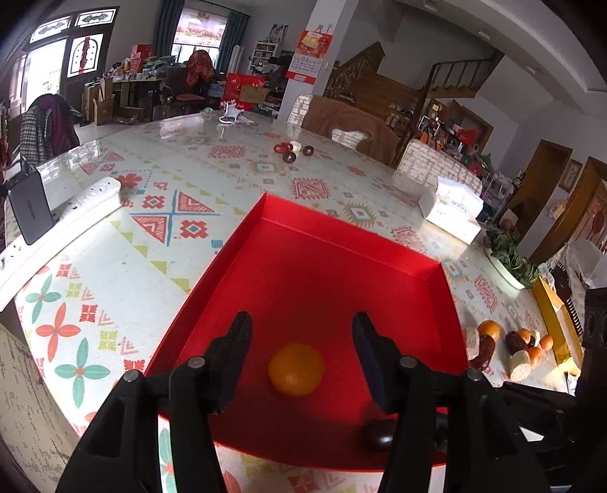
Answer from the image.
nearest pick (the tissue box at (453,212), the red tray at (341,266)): the red tray
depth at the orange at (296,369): 5 inches
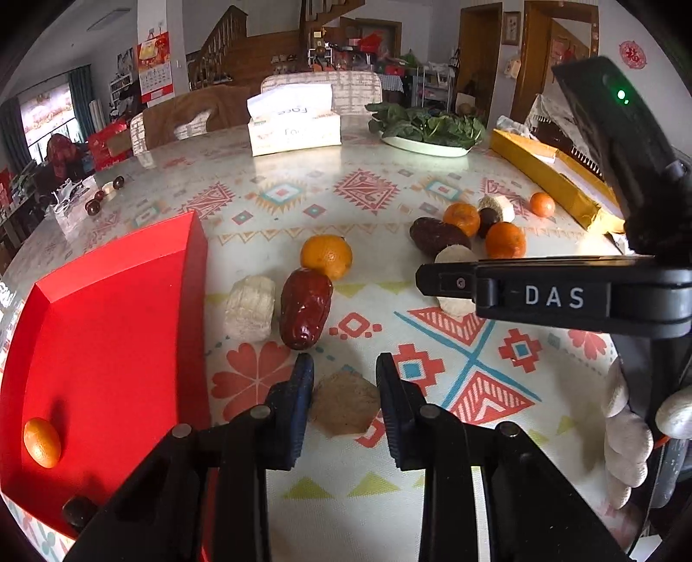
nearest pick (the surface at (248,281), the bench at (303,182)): the surface at (248,281)
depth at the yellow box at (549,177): 12 inches
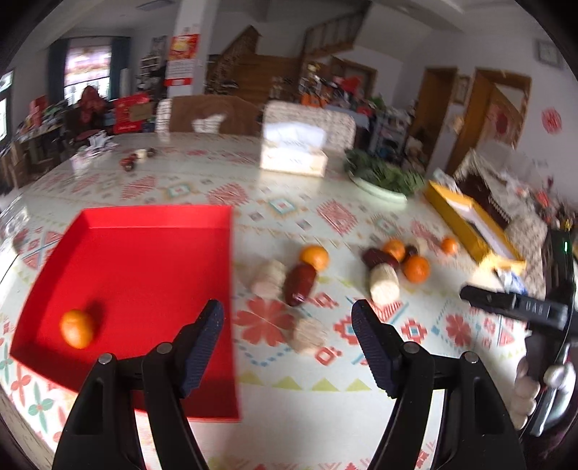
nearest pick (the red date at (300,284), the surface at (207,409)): the surface at (207,409)
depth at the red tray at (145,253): 9 inches
